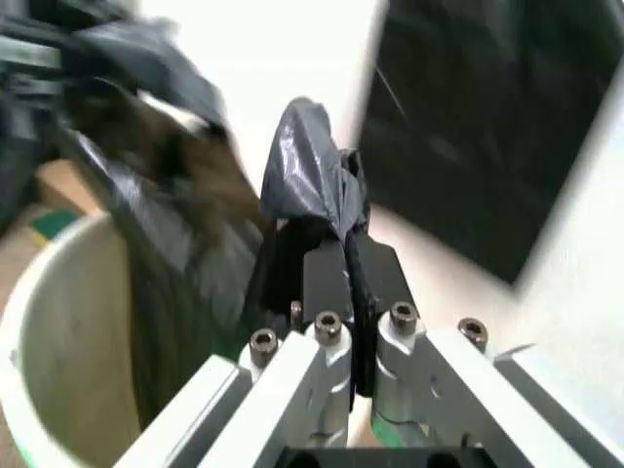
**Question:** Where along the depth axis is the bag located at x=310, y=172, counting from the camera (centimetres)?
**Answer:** Its depth is about 13.6cm.

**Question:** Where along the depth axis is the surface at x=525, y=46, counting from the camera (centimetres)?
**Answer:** Its depth is about 39.6cm.

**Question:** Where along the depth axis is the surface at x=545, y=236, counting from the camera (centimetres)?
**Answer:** Its depth is about 43.4cm.

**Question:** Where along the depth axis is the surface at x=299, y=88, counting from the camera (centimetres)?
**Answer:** Its depth is about 59.6cm.

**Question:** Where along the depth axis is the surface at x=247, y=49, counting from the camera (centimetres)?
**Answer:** Its depth is about 63.1cm.

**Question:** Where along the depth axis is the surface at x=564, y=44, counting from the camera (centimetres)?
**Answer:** Its depth is about 37.6cm.

